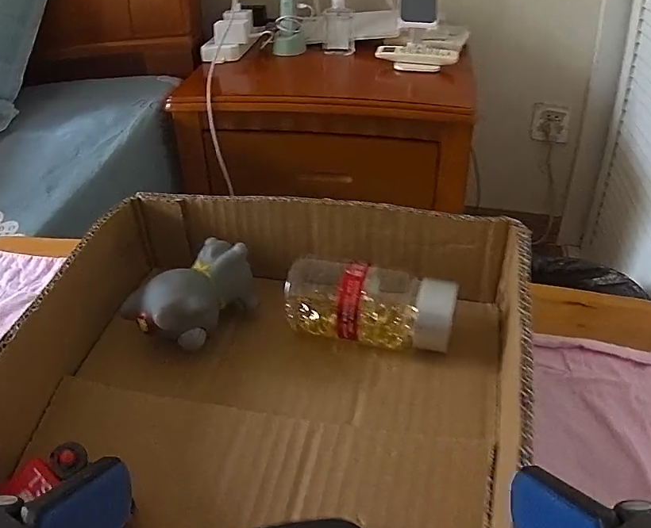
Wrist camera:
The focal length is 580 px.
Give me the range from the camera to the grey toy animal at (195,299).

Approx. 12.5 inches.

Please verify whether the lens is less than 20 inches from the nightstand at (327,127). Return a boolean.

False

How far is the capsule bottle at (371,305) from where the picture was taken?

Approx. 12.3 inches.

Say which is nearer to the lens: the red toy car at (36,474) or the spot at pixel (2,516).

The spot at pixel (2,516).

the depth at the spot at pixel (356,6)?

Approx. 44.2 inches.

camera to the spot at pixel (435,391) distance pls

Approx. 12.1 inches.

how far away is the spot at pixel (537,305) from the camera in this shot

Approx. 15.1 inches.

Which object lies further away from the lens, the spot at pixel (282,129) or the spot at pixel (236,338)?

The spot at pixel (282,129).

